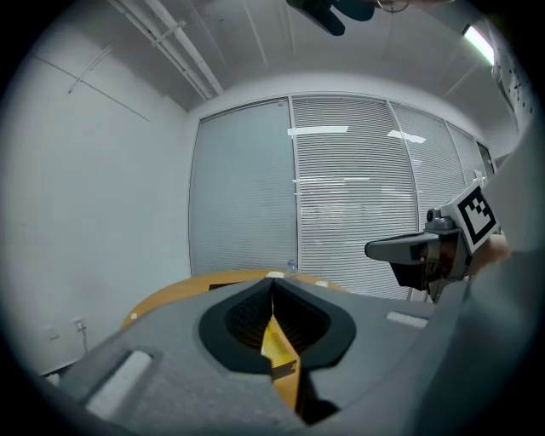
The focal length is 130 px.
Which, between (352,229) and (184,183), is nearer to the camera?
(352,229)

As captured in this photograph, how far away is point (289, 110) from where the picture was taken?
1.063m

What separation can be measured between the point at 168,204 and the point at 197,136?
86.5cm

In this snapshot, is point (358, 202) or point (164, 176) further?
point (164, 176)

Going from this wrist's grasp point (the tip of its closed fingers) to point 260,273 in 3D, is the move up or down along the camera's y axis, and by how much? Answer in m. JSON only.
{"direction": "down", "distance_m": 0.362}

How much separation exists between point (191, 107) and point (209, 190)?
1437 mm

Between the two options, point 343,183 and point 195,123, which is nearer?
point 343,183

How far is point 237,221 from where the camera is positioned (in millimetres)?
1096

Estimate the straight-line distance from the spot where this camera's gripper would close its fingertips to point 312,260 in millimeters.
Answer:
957

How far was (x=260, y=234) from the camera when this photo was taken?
41.37 inches

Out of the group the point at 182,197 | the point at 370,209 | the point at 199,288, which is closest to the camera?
the point at 199,288

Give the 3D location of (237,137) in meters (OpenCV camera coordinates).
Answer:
(-0.351, -0.798, 1.157)

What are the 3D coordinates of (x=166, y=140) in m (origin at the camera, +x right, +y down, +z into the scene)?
(-1.195, -0.855, 1.082)

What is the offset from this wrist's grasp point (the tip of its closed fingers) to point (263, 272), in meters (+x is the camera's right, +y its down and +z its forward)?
(-0.070, 0.368, 0.803)

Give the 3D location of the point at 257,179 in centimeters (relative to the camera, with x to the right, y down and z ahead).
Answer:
(-12.4, -32.1, 108.6)

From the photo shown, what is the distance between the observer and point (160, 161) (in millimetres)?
1041

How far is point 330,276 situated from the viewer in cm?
92.5

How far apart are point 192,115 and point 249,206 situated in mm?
1565

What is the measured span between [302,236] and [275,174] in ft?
1.854

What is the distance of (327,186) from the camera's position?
973 millimetres

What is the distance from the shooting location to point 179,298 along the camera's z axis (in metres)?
0.470

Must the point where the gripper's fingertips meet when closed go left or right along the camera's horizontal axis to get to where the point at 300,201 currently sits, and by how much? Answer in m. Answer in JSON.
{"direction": "right", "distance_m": 0.218}

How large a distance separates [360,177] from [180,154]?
6.226 feet

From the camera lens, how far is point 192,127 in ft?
4.168

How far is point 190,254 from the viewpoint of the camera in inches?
46.03

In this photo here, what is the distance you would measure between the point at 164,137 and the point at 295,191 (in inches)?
61.49

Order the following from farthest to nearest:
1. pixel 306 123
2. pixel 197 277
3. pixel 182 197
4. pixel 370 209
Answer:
pixel 182 197 → pixel 306 123 → pixel 370 209 → pixel 197 277
